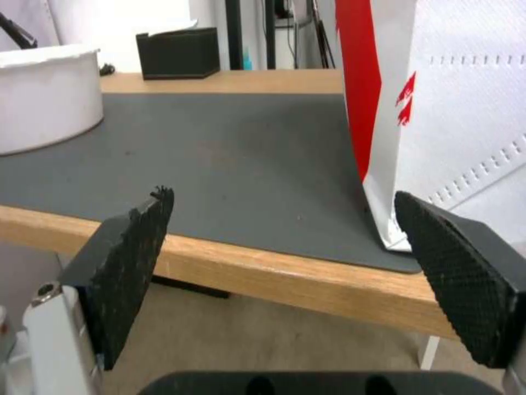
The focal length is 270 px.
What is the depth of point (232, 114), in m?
0.488
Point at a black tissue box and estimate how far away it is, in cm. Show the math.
Position in the image: (183, 54)
Opposite edges: (140, 58), (218, 51)
Size in pixels = √((218 − 140)² + (58 − 51)²) = 78 px
Actual size ≈ 22.9 cm
Distance from the camera = focal length × actual size ÷ size in pixels = 270 × 22.9 ÷ 78 = 79.3 cm
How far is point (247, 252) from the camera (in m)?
0.228
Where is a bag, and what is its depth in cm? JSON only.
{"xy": [435, 67], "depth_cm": 18.0}
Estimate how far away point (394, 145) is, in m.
0.207
